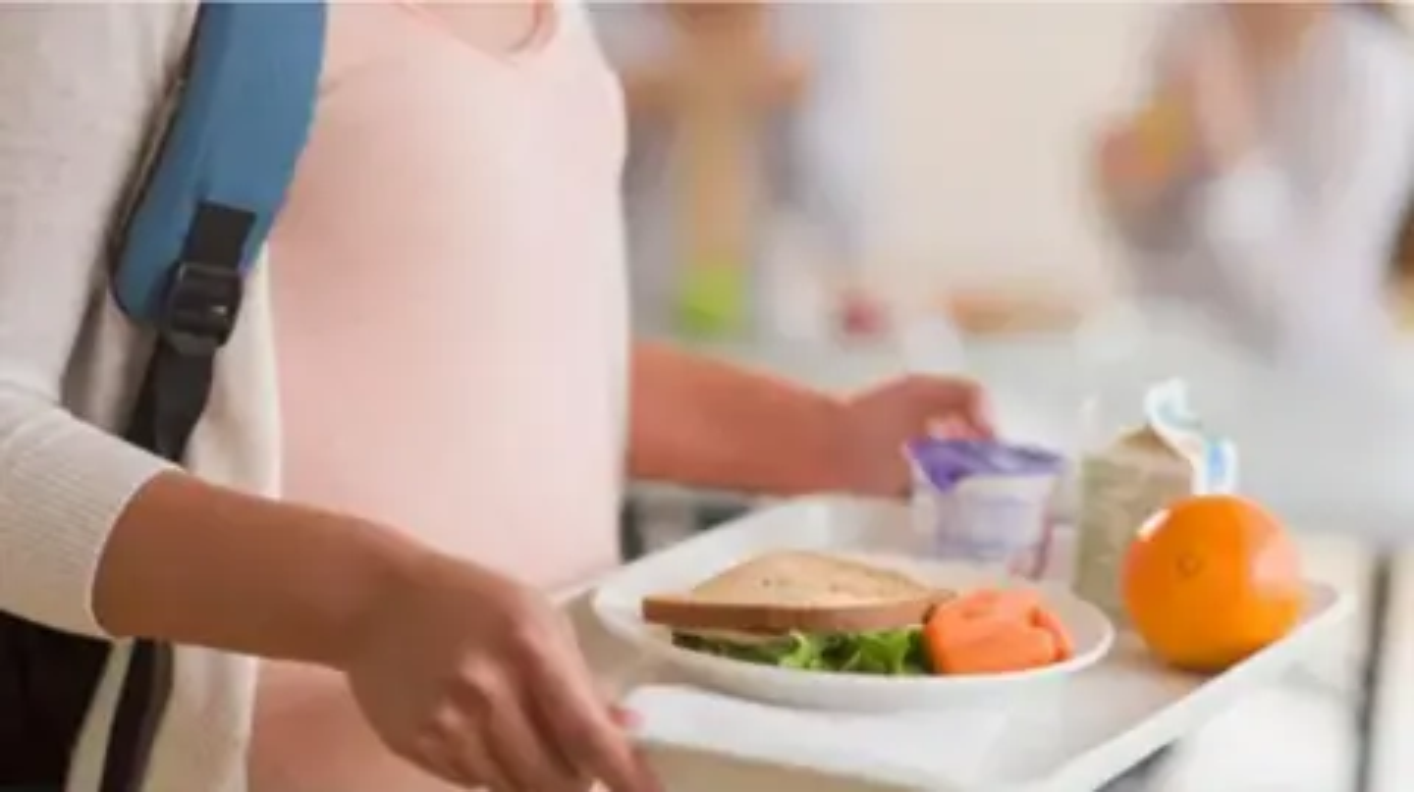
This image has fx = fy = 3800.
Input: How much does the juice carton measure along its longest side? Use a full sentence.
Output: The longest measurement of the juice carton is around 0.1 meters.
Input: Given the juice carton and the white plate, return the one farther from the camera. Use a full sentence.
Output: As for the juice carton and the white plate, the farther away is the juice carton.
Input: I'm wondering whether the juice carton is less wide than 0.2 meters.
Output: yes
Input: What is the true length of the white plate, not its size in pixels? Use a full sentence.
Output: The maximum extent of the white plate is roughly 0.2 meters.
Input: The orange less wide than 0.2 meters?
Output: yes
